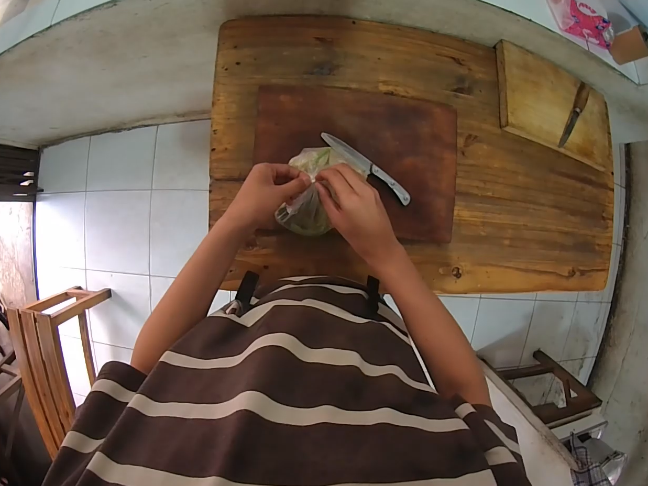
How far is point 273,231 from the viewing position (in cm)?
61.8

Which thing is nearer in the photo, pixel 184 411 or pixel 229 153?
pixel 184 411

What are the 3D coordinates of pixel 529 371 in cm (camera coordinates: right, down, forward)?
(117.1, 68.5, 143.3)

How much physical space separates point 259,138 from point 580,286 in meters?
0.95

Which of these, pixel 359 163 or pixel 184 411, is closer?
pixel 184 411

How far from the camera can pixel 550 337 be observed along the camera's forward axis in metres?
1.66

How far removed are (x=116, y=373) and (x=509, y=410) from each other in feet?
4.49

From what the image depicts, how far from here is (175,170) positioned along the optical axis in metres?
1.35

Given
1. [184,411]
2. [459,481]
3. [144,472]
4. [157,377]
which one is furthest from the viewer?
[157,377]

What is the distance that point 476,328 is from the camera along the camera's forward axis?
1552 mm

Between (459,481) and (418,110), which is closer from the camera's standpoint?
(459,481)

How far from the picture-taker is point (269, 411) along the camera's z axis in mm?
224

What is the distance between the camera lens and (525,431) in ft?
3.04

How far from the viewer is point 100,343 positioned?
1395 millimetres

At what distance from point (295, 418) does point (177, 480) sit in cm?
10.6

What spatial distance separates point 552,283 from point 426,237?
0.43 m

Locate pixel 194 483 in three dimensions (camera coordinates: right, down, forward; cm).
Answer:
(-8.1, 15.4, 15.2)

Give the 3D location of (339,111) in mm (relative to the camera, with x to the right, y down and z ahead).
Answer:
(32, -252, 585)

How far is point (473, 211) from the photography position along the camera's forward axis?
65.3 cm

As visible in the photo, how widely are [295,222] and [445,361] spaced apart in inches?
12.75

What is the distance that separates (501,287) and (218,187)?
0.68 m

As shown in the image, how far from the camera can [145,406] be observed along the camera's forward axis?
0.738 ft

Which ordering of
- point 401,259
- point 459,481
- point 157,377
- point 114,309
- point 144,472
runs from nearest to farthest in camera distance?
point 144,472, point 459,481, point 157,377, point 401,259, point 114,309
